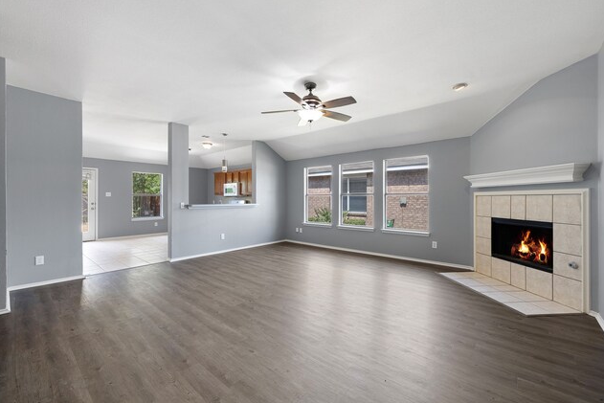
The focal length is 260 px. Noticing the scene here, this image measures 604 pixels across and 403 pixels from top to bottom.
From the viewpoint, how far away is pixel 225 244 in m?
6.10

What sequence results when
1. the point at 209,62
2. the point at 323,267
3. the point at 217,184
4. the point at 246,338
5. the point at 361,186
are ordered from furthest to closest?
the point at 217,184, the point at 361,186, the point at 323,267, the point at 209,62, the point at 246,338

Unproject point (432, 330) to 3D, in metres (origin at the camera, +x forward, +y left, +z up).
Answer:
(2.47, -1.25, -1.24)

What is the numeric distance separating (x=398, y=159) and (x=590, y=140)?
299cm

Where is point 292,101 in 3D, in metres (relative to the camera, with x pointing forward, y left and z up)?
(3.97, 0.14, 1.52)

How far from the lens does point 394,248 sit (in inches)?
217

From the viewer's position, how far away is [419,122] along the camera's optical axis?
4632 mm

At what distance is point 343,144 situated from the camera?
603 cm

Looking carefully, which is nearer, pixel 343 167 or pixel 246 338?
pixel 246 338

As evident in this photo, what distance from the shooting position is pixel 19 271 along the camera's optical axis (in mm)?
3566

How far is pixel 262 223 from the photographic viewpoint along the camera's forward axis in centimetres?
702

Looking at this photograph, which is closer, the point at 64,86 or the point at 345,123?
the point at 64,86

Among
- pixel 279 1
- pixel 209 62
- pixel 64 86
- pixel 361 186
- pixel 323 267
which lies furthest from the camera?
pixel 361 186

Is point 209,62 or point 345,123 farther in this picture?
point 345,123

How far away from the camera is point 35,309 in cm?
293

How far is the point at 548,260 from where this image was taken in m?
3.29

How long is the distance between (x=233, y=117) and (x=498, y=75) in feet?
13.1

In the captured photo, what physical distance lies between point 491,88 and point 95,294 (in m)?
5.89

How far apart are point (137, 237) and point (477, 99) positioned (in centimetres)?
918

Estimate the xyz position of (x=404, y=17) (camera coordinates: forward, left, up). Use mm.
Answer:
(2097, -831, 1489)

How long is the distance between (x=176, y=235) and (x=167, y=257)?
0.59 meters

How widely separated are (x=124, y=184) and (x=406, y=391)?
9015mm

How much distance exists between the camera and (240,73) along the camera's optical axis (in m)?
3.06
